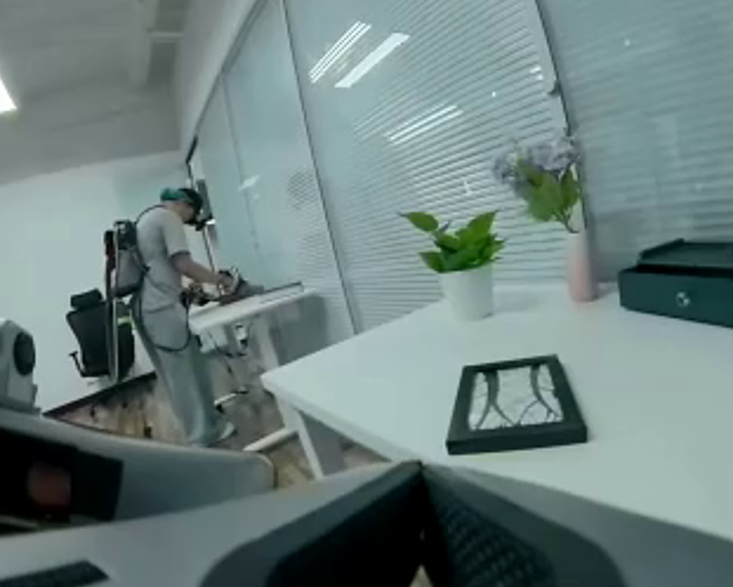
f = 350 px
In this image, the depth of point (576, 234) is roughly 0.540 metres.
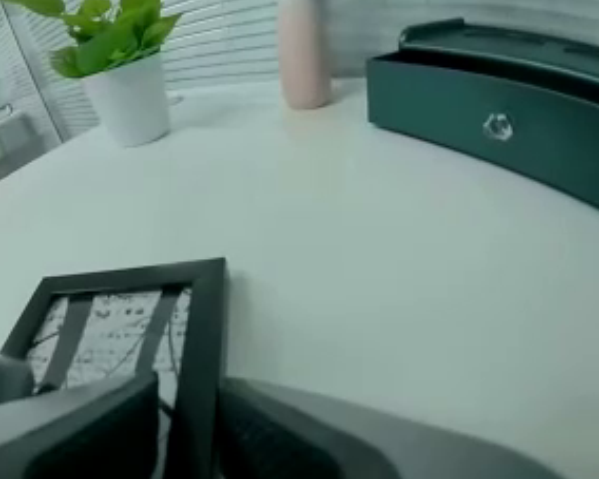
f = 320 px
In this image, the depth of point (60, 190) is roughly 0.270 metres.
